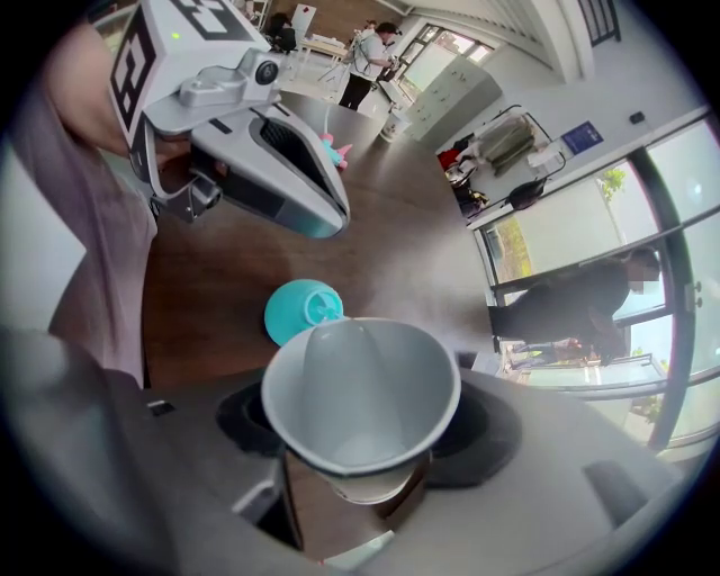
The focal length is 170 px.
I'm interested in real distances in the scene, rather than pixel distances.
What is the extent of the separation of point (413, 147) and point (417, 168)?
0.124m

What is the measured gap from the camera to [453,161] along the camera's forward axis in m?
1.810

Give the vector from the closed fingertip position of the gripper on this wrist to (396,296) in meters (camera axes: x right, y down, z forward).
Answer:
(0.073, -0.024, 0.215)

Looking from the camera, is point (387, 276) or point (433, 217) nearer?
point (387, 276)

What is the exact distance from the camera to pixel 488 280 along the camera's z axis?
2205mm

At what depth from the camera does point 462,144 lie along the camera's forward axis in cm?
168.1

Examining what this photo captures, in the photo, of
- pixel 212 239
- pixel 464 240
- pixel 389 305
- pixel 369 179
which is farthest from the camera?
pixel 464 240

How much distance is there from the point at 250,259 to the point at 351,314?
0.575 feet

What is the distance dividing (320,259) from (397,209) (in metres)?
0.236

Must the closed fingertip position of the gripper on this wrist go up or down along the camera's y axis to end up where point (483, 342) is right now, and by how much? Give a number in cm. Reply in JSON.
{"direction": "down", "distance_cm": 13.7}

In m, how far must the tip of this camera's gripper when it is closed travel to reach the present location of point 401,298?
0.235

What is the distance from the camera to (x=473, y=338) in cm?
41.9

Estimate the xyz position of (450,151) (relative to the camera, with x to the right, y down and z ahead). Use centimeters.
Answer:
(120.4, -177.3, 181.8)

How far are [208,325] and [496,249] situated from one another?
296.3cm

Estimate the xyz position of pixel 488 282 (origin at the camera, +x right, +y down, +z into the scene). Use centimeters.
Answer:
(190.0, 2.4, 220.0)

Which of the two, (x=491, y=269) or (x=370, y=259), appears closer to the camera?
(x=370, y=259)

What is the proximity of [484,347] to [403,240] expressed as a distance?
1.391 feet

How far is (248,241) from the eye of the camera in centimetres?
21.9

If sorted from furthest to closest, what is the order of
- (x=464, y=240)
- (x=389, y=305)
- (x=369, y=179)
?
(x=464, y=240) > (x=369, y=179) > (x=389, y=305)

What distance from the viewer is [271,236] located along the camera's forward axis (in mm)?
237

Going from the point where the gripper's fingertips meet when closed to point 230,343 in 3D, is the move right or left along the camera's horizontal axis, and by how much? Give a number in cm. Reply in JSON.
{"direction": "left", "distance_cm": 16.5}

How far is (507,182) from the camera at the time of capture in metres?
1.503

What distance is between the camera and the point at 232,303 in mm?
193

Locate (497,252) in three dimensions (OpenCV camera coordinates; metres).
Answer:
(1.996, -0.424, 2.090)

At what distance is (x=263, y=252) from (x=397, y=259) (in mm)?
248

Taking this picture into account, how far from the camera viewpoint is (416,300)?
1.129 ft

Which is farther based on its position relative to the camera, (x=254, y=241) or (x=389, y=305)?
(x=389, y=305)
